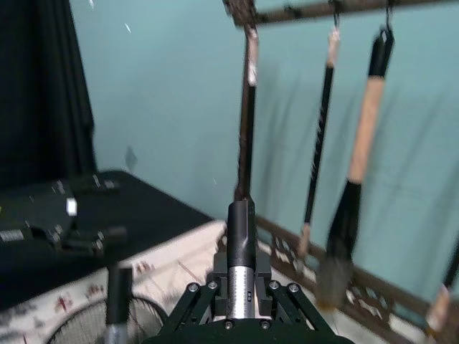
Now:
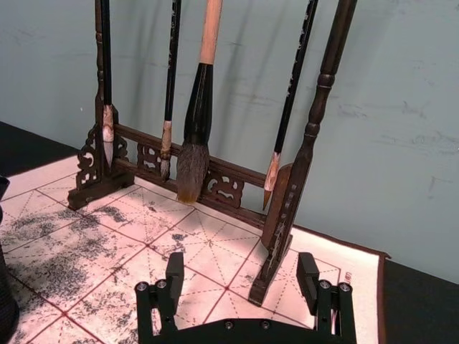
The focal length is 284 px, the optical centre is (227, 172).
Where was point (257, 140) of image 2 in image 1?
[402, 234]
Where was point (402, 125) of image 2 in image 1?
out of view
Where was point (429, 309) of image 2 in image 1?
out of view
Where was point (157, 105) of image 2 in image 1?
[286, 185]
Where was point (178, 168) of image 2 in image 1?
[319, 277]
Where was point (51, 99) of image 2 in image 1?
[191, 171]
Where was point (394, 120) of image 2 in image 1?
out of view
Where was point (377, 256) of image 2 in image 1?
out of view
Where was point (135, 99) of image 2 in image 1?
[265, 178]
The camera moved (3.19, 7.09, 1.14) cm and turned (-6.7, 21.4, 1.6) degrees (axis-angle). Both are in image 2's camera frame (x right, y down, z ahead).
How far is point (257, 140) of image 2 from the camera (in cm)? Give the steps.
In image 1: (402, 234)
Lens distortion: small
With the camera's turn undone = (402, 234) rotated by (6.7, -21.4, -1.6) degrees = (278, 191)
Shift in y = 191 - 140 = 51 px
Pixels from centre = 191 - 172 = 19 px
Depth = (focal length * move down - pixels from centre * move ahead) / shift = (284 * 7.09 - 19 * 1.14) / 51 = (2013.56 - 21.66) / 51 = 1991.9 / 51 = 39.1 cm
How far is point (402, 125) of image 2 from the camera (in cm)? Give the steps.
In image 1: out of view, so can't triangulate
Depth by eye: about 31.4 cm
